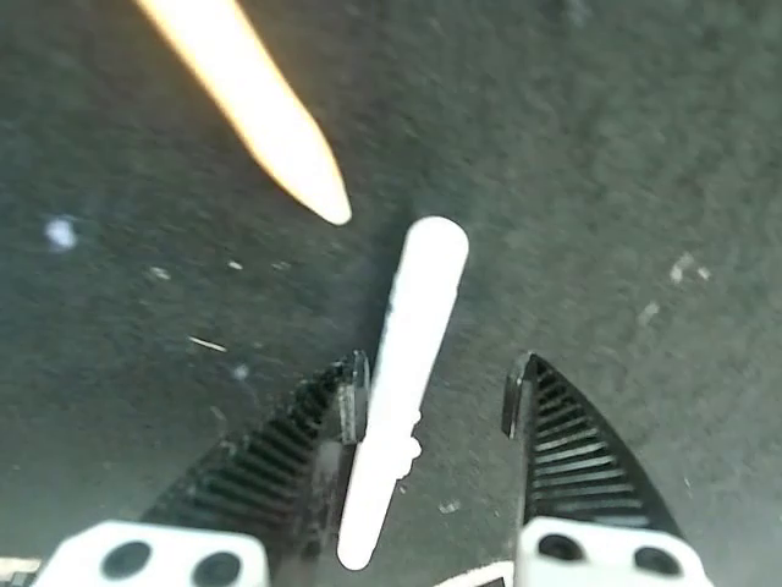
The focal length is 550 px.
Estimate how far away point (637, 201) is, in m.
0.127
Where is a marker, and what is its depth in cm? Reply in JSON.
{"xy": [210, 33], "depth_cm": 10.0}
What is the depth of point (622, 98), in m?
0.112
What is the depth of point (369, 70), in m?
0.105
